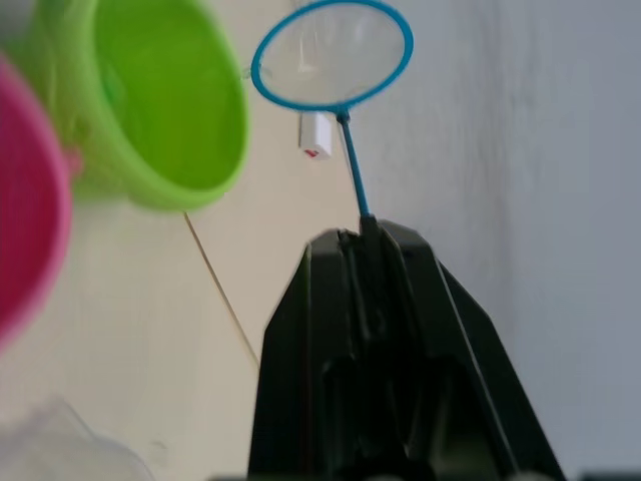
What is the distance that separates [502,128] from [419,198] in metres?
0.16

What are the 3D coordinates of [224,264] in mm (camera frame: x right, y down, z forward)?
(-78, 22, 318)

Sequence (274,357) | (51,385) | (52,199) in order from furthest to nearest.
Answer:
1. (51,385)
2. (52,199)
3. (274,357)

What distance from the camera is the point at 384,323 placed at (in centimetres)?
6.7

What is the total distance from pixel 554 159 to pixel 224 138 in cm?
53.2

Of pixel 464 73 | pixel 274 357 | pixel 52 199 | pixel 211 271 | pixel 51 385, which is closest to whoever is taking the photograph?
pixel 274 357

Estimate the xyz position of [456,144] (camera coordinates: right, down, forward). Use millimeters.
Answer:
(210, -144, 607)

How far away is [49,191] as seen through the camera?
13.2 cm

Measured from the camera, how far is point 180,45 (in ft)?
0.69

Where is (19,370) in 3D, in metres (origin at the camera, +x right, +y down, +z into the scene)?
(-0.136, 0.060, 0.175)

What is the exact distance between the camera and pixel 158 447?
246mm

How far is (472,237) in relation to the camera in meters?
0.66

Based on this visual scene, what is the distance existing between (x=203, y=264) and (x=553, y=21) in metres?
0.54

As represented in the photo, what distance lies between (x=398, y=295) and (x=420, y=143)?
587 mm

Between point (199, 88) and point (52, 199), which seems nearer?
point (52, 199)

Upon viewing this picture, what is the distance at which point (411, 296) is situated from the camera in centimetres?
6.5

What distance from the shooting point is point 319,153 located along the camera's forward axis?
456 millimetres

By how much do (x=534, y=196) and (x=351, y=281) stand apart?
2.052 ft

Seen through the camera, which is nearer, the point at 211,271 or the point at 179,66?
the point at 179,66

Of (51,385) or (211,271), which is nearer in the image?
(51,385)

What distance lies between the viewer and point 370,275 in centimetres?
7.5

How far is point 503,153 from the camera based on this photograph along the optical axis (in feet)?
1.95
